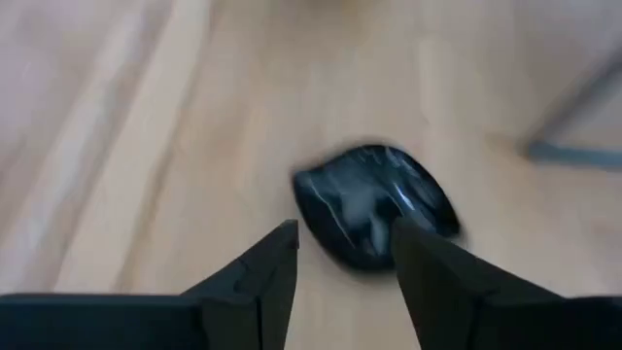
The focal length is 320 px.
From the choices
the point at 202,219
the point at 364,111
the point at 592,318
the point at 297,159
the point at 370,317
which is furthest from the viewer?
the point at 364,111

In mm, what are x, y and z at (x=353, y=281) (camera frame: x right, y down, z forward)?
(25, 66, 199)

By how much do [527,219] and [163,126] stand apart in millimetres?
277

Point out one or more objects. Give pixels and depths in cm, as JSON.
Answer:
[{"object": "rounded plate", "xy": [374, 203], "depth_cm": 19.2}]

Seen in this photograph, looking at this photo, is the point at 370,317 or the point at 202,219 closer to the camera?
the point at 370,317

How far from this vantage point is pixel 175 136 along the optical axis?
0.790 feet

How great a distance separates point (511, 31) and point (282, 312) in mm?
347

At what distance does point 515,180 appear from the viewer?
23.3 cm

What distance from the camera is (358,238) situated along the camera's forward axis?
187 mm

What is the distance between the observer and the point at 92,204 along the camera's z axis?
0.707 feet

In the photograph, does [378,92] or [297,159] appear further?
[378,92]

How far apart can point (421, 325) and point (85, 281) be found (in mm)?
205

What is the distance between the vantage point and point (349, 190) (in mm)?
196

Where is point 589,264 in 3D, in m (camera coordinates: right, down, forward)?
(0.184, 0.058, 0.207)

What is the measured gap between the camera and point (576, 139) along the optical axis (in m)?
0.249

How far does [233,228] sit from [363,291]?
9.4 cm

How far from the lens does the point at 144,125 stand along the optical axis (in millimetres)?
244

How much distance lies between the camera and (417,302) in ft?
0.279
